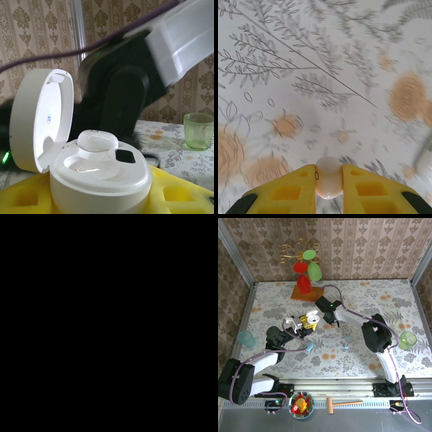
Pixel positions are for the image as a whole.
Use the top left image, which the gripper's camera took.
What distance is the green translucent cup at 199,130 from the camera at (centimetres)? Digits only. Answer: 49.6
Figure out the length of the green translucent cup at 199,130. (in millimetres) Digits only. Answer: 109
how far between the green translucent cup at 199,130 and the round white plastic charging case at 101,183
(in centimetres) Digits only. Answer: 51.7
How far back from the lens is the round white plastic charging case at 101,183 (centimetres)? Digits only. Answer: 5.6
